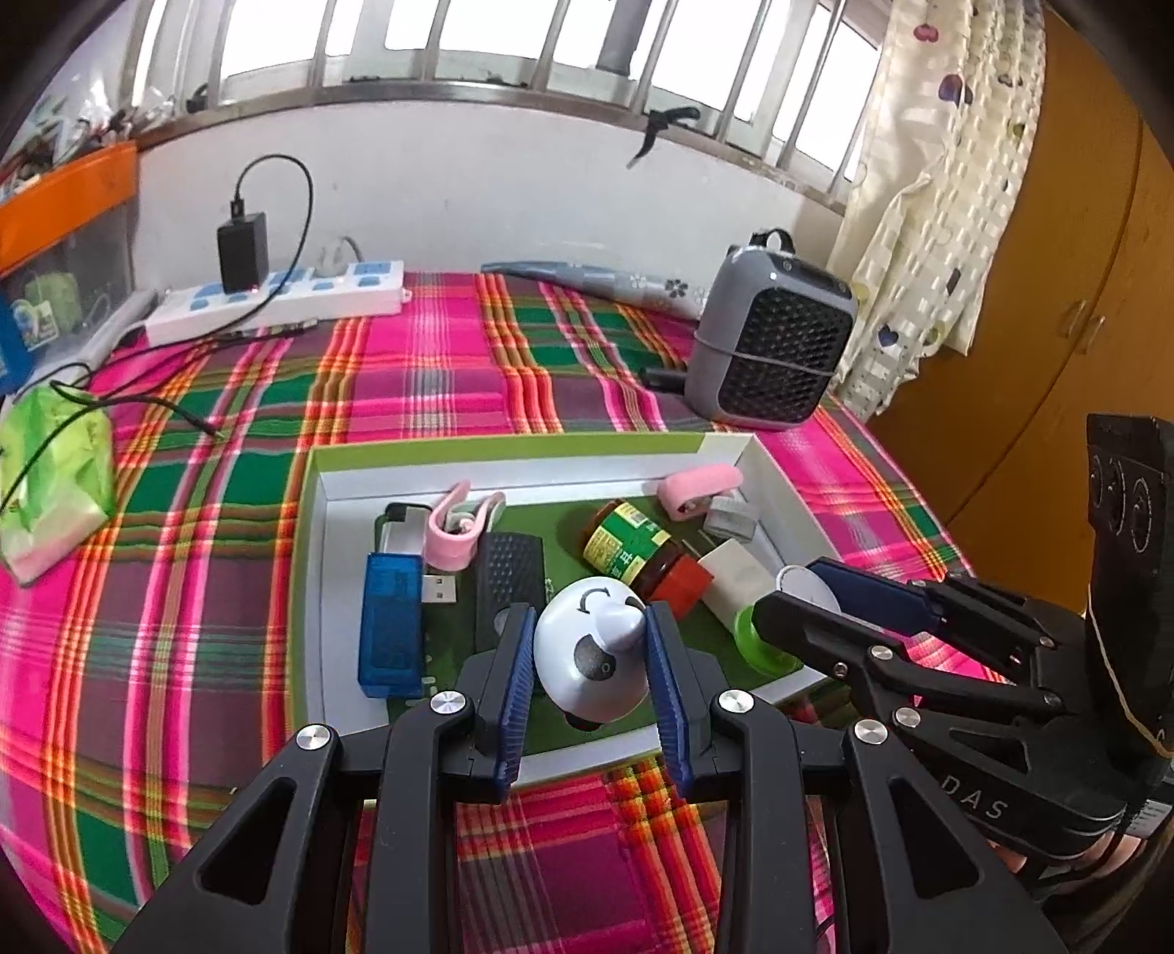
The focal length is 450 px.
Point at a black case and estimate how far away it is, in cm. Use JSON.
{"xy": [508, 580], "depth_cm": 16.5}
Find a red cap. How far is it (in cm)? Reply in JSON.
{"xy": [684, 587], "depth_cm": 17.9}
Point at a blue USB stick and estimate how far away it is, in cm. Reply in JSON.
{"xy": [393, 624], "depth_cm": 13.9}
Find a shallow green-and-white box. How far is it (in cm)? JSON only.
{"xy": [514, 445], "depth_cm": 20.7}
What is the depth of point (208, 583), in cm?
14.7
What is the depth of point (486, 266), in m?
0.43
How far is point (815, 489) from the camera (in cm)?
29.7
